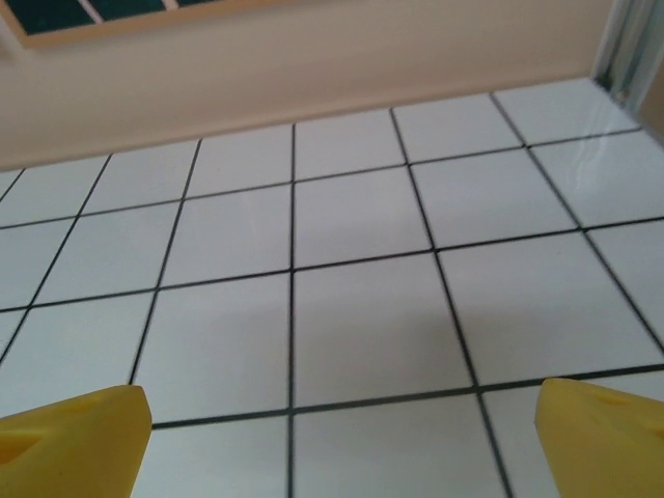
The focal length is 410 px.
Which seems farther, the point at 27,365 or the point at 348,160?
the point at 348,160

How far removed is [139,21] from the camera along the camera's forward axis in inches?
14.90

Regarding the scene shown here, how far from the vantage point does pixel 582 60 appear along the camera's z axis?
414 millimetres

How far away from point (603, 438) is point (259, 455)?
17.7 centimetres

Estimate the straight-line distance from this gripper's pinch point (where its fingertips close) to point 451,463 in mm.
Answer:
133

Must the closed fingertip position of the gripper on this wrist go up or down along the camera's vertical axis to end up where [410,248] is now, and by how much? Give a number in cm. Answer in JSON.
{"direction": "up", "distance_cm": 3.8}

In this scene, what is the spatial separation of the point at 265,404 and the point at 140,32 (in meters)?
0.36

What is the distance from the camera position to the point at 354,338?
0.25 meters

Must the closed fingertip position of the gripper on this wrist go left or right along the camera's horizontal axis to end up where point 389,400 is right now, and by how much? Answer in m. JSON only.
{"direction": "right", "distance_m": 0.029}

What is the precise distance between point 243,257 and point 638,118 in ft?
1.17

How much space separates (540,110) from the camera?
379 mm

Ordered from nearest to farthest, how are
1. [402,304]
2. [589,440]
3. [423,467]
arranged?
[589,440] → [423,467] → [402,304]

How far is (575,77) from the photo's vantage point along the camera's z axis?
0.42 metres

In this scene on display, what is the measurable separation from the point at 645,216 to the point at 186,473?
328 mm

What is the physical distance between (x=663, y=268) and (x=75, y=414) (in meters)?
0.31

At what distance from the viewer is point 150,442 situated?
0.726ft

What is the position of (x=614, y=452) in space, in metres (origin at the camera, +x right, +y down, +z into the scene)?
(0.048, 0.033, 0.068)

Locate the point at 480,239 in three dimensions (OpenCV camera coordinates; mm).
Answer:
(104, -10, 285)

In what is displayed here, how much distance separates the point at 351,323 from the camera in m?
0.25

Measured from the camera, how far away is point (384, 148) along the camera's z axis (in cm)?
37.3

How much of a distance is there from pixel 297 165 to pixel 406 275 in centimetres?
16.1

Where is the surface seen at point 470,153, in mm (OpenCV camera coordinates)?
(120, -86, 352)

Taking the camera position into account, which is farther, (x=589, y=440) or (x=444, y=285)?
(x=444, y=285)

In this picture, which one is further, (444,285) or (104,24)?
(104,24)

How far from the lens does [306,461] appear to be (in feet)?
0.67

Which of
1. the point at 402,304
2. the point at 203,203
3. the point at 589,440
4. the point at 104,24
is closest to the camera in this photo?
the point at 589,440

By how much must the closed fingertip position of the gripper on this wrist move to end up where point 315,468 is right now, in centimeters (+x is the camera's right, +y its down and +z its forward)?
(-1.0, 7.2, 10.8)
